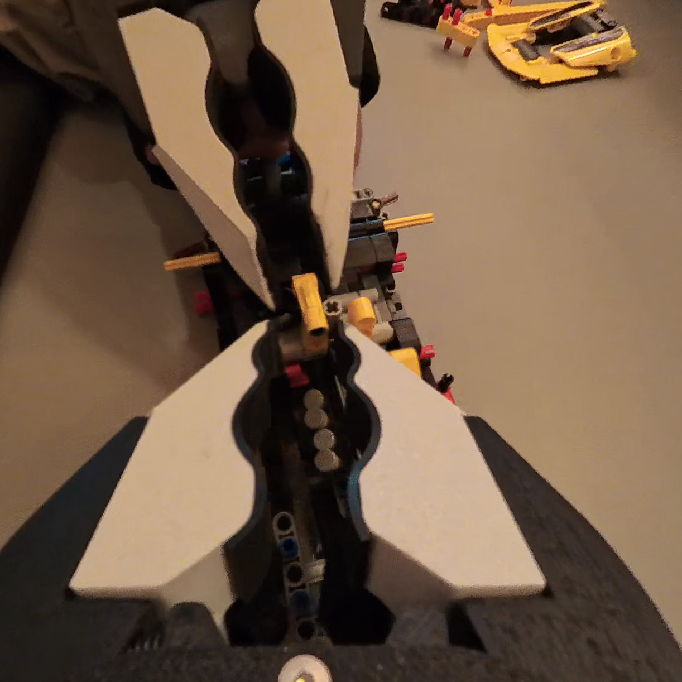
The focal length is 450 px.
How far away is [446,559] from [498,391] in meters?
0.162

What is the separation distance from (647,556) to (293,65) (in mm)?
226

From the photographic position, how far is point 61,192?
0.816 ft

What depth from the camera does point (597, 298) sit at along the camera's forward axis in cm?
25.2

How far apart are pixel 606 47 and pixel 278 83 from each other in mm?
303

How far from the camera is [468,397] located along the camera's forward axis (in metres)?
0.213

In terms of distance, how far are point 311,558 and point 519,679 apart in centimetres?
11.3

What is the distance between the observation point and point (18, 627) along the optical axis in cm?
5.3

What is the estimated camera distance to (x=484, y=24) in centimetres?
37.5

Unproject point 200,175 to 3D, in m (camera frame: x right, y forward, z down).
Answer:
(-0.046, 0.145, -0.051)

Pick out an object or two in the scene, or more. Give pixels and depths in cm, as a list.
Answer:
- chassis [374,251]: 19.5 cm
- yellow connector [310,306]: 14.8 cm

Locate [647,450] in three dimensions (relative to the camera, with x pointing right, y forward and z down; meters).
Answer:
(0.137, 0.209, 0.051)

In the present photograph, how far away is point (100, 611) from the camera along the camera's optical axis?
5.6cm

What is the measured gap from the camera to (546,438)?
0.206 m

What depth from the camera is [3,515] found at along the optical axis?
0.162 meters
